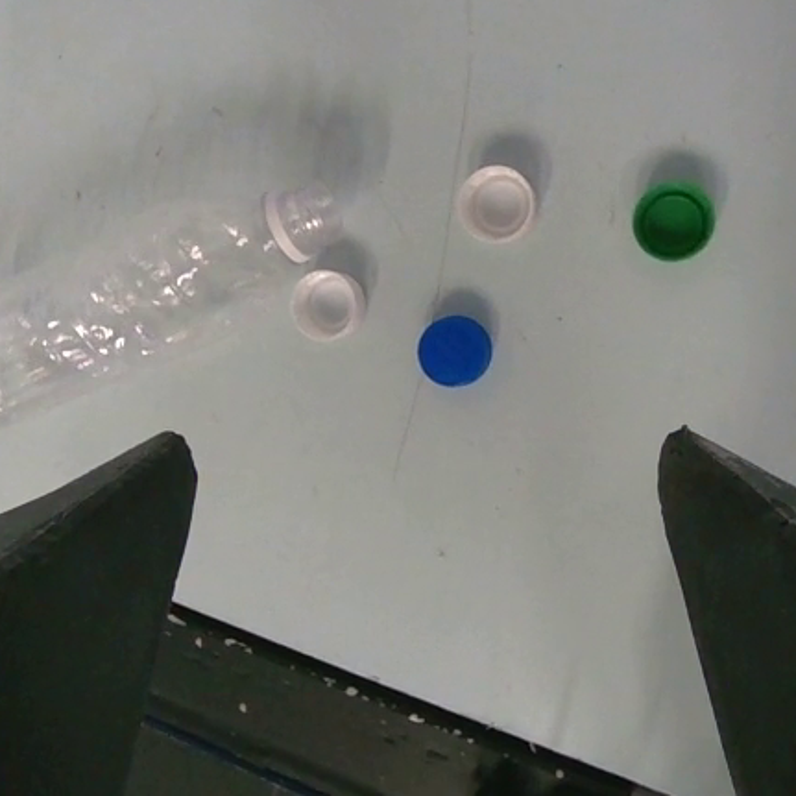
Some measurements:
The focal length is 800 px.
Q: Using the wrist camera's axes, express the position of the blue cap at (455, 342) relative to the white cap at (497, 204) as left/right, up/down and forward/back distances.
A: Left by 0.7 inches, down by 2.3 inches and forward by 0.2 inches
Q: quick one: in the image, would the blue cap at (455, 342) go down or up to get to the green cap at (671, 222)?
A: Up
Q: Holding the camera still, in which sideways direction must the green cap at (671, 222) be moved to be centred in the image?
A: Left
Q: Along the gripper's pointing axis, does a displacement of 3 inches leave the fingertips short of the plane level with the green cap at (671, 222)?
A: Yes
